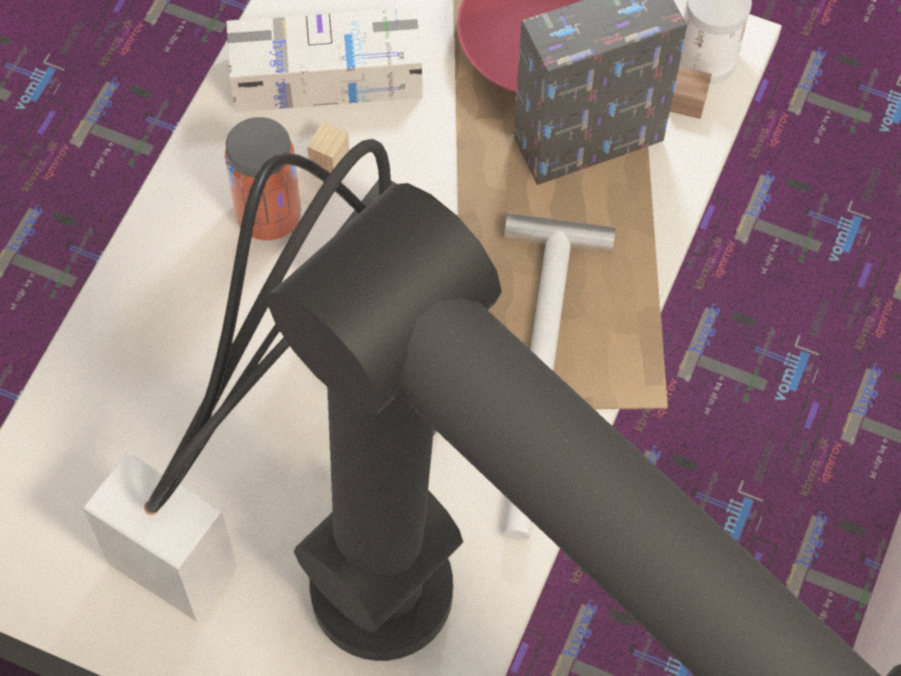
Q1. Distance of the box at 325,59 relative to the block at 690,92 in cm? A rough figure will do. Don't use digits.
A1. thirty-eight centimetres

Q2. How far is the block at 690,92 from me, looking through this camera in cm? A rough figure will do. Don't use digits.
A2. one hundred ninety-nine centimetres

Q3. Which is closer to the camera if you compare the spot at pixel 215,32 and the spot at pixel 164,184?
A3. the spot at pixel 164,184

